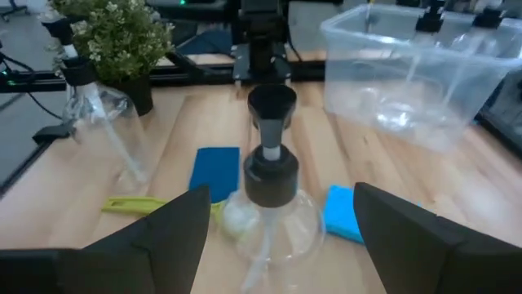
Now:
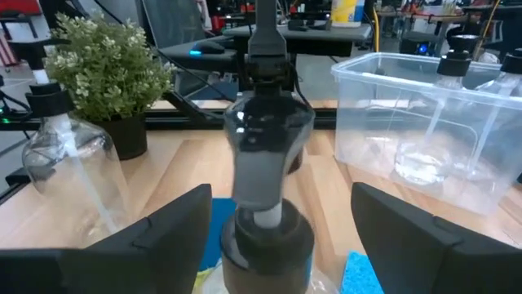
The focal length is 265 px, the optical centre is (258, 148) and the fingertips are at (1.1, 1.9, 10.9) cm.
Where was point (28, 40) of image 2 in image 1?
[54, 18]
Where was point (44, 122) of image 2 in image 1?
[77, 91]
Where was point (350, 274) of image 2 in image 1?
[331, 200]
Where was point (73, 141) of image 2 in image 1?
[102, 106]
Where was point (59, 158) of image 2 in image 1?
[91, 120]
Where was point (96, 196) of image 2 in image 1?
[123, 150]
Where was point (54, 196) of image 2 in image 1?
[90, 151]
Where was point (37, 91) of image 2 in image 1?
[69, 64]
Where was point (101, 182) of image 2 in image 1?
[127, 138]
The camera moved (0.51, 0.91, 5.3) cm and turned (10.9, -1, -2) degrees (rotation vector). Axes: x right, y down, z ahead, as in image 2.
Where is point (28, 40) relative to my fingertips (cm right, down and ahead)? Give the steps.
Match in image 1: (54, 18)
Lens distortion: small
Without the rotation = (54, 18) rotated by (-10.9, 1, 2) degrees = (79, 71)
Disparity in x = 79 - 28 = 51 px
Pixels from centre = 79 - 258 = -179 px
Depth = (focal length * move right - pixels from centre * move ahead) / disparity = (265 * 0.51 - (-179) * 5.3) / 51 = (135.15 - (-948.7)) / 51 = 1083.85 / 51 = 21.3 cm
Right of the camera ~ -18.7 cm
Down from the camera ~ -8.7 cm
From the fingertips = (right, down, depth) - fingertips = (-18.7, -8.7, 21.3) - (1.1, 1.9, 10.9) = (-19.8, -10.6, 10.4) cm
Between the fingers? no
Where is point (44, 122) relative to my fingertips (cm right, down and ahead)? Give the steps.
Match in image 1: (77, 91)
Lens distortion: small
Without the rotation = (77, 91) rotated by (-10.9, 1, 2) degrees = (89, 137)
Disparity in x = 89 - 44 = 45 px
Pixels from centre = 89 - 258 = -169 px
Depth = (focal length * move right - pixels from centre * move ahead) / disparity = (265 * 0.51 - (-169) * 5.3) / 45 = (135.15 - (-895.7)) / 45 = 1030.85 / 45 = 22.9 cm
Right of the camera ~ -18.8 cm
Down from the camera ~ -2.2 cm
From the fingertips = (right, down, depth) - fingertips = (-18.8, -2.2, 22.9) - (1.1, 1.9, 10.9) = (-19.9, -4.1, 12.0) cm
Between the fingers? no
